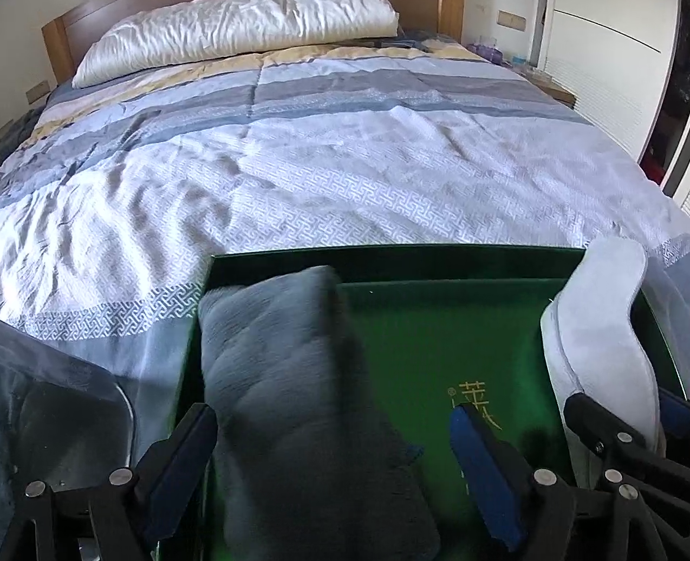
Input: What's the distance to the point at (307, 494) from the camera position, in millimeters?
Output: approximately 91 millimeters
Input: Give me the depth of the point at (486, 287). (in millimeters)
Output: approximately 213 millimeters
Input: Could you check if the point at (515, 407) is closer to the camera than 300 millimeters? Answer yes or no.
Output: yes
